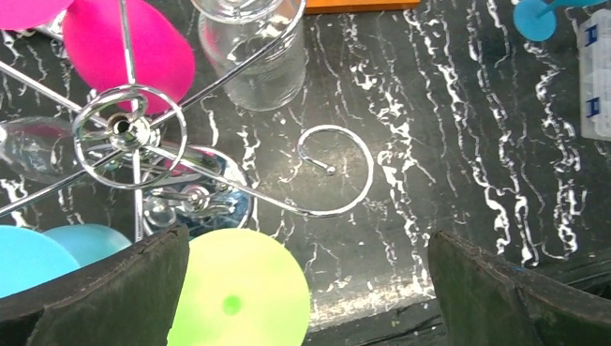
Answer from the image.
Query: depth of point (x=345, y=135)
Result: 57.1 cm
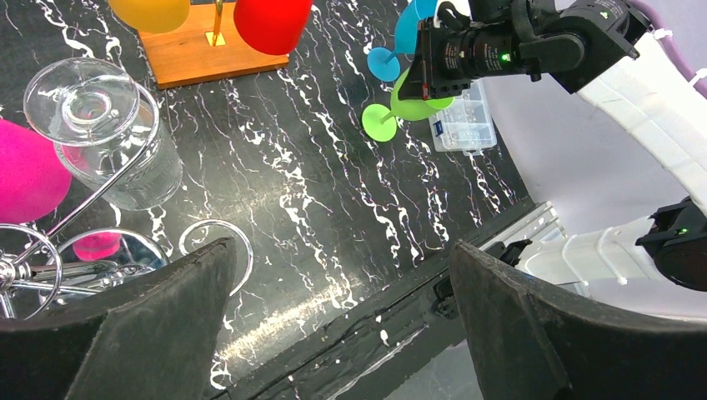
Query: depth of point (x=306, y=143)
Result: 62.0 cm
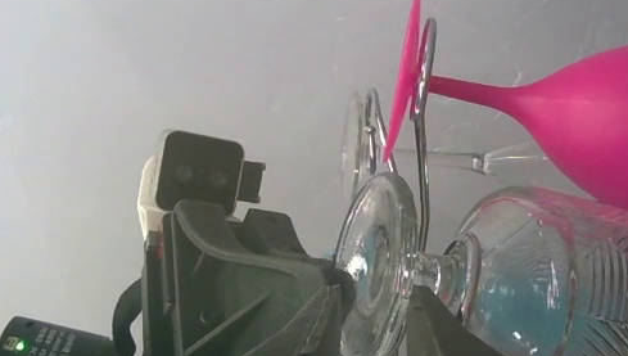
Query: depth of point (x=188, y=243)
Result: 25.1 cm
